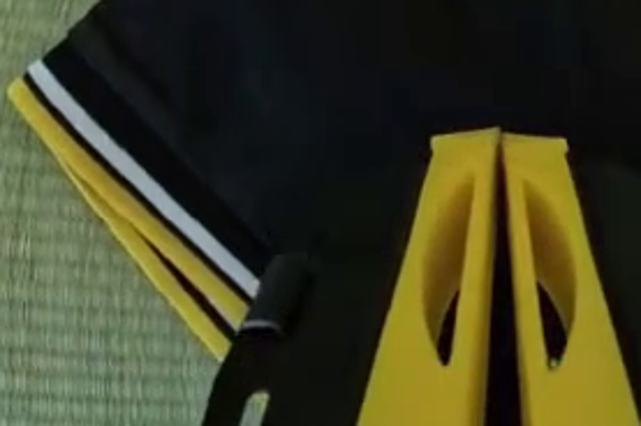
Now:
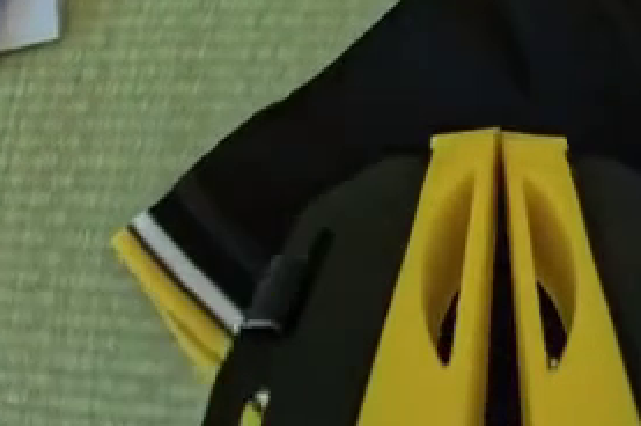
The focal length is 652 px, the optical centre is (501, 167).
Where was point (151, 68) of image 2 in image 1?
out of view
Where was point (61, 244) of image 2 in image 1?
out of view
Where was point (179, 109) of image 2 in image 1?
out of view
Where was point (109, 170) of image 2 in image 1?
out of view
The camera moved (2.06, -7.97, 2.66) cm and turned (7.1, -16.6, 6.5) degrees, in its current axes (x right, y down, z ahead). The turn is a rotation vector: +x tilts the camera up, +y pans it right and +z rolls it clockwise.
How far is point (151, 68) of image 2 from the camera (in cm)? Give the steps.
Match in image 1: out of view, so can't triangulate
Depth by eye: about 20.5 cm
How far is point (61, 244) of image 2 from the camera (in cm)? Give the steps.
Match in image 1: out of view, so can't triangulate
Depth by eye: about 18.4 cm
